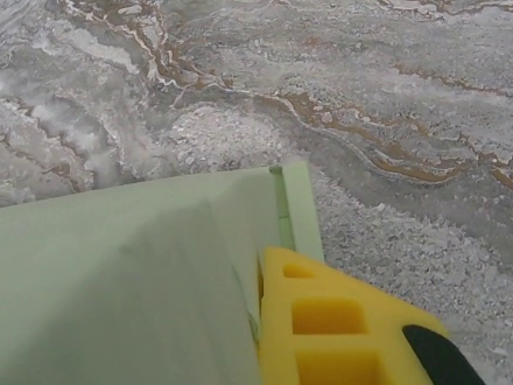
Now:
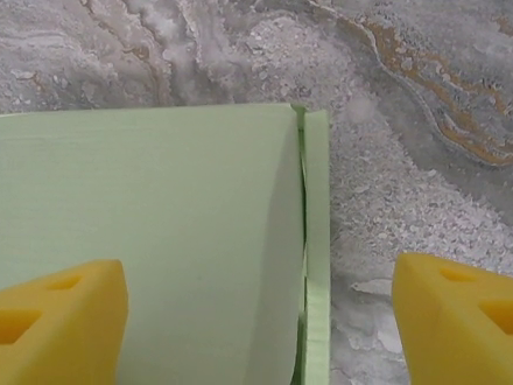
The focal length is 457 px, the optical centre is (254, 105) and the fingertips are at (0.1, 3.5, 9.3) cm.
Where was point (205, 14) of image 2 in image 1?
[126, 121]
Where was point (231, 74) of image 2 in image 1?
[157, 167]
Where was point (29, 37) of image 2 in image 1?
out of view
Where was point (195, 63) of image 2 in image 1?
[118, 166]
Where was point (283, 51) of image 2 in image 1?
[207, 135]
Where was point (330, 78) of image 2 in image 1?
[257, 147]
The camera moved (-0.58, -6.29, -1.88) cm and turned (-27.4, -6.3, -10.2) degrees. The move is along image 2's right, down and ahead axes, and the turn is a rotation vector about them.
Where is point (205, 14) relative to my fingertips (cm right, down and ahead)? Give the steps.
Same point in image 1: (126, 121)
Lens distortion: small
Without the rotation = (126, 121) rotated by (27.4, 6.3, 10.2) degrees = (188, -130)
Parallax in y = -130 - 14 = -144 px
Pixels from centre = -130 - 105 = -235 px
Depth = (focal length * move down - pixels from centre * move ahead) / parallax = (457 * (-6.29) - (-235) * (-1.88)) / (-144) = (-2874.53 - 441.8) / (-144) = -3316.33 / (-144) = 23.0 cm
Right of the camera = (x - centre x) * depth / focal length = (205 - 254) * 23.0 / 457 = -2.5 cm
Down from the camera = (y - centre y) * depth / focal length = (14 - 105) * 23.0 / 457 = -4.6 cm
Offset = (right, down, depth) - fingertips = (-2.5, -4.6, 23.0) - (0.1, 3.5, 9.3) = (-2.6, -8.1, 13.7) cm
Is that point where the fingertips would close? no
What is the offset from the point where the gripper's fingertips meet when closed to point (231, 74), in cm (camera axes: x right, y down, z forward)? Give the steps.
Same point in image 1: (157, 167)
Lens distortion: small
Without the rotation = (157, 167) rotated by (27.4, 6.3, 10.2) degrees = (216, -71)
Parallax in y = -71 - 74 = -145 px
Pixels from centre = -71 - 105 = -176 px
Depth = (focal length * move down - pixels from centre * move ahead) / parallax = (457 * (-6.29) - (-176) * (-1.88)) / (-145) = (-2874.53 - 330.88) / (-145) = -3205.41 / (-145) = 22.1 cm
Right of the camera = (x - centre x) * depth / focal length = (231 - 254) * 22.1 / 457 = -1.1 cm
Down from the camera = (y - centre y) * depth / focal length = (74 - 105) * 22.1 / 457 = -1.5 cm
Offset = (right, down, depth) - fingertips = (-1.1, -1.5, 22.1) - (0.1, 3.5, 9.3) = (-1.2, -5.0, 12.8) cm
Is that point where the fingertips would close? no
